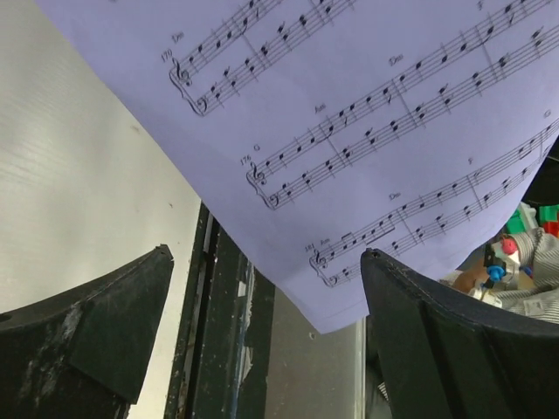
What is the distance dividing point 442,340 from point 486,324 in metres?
0.01

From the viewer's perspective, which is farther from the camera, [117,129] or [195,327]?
[195,327]

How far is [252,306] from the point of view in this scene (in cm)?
38.9

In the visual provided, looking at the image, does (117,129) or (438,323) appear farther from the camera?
(117,129)

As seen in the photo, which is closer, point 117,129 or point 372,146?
point 372,146

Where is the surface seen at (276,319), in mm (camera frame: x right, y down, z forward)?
(-7, 136, 436)

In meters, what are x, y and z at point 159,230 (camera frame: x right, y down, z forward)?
(-0.100, 0.013, 0.279)

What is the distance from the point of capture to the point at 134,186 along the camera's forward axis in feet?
0.86

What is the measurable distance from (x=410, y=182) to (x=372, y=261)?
0.04 metres

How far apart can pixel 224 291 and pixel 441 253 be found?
0.24m

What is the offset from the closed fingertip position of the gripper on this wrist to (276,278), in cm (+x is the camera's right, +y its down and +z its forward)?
(0.4, 1.4, 2.5)

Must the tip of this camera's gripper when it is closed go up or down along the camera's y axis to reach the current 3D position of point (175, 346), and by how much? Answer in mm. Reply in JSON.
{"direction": "down", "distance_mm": 93}

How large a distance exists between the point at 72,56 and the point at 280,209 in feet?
0.61

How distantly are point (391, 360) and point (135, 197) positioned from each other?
21.8 cm

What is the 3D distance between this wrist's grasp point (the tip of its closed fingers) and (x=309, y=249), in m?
0.03

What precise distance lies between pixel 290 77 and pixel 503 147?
0.09 m

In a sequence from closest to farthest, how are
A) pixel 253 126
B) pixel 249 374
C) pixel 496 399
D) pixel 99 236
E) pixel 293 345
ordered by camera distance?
pixel 496 399 → pixel 253 126 → pixel 99 236 → pixel 249 374 → pixel 293 345

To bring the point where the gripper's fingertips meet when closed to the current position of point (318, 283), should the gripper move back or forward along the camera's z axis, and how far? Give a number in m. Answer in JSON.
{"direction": "forward", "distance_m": 0.023}

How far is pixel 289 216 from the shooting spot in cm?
15.7

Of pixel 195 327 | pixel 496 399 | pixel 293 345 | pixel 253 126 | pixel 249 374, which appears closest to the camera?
pixel 496 399

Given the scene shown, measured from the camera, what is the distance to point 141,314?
0.12 m

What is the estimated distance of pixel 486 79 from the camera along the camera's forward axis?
131 mm

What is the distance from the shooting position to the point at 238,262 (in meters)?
0.38

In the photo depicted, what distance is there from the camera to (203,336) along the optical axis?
0.32m

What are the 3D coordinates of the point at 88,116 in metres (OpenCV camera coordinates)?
(-0.131, -0.066, 0.231)

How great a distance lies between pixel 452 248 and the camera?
0.527 ft

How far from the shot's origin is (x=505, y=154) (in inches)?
5.62
